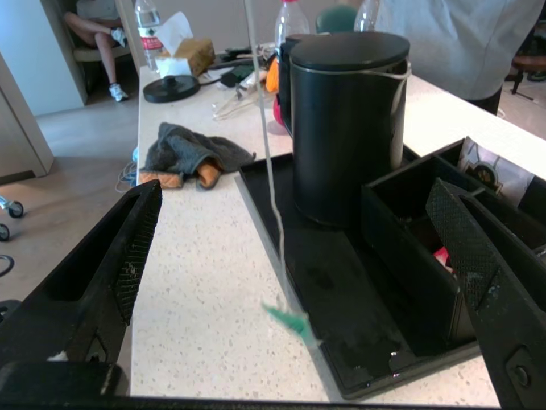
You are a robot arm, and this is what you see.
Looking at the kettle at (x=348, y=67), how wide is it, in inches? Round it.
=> That'd be about 5 in.
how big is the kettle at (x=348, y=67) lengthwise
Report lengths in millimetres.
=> close to 214 mm
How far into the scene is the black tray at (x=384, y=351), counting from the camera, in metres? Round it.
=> Roughly 0.30 m.
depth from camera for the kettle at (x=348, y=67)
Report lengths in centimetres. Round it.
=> The camera is 33 cm from the kettle at (x=348, y=67).
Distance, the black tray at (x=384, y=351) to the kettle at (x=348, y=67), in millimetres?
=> approx 247 mm
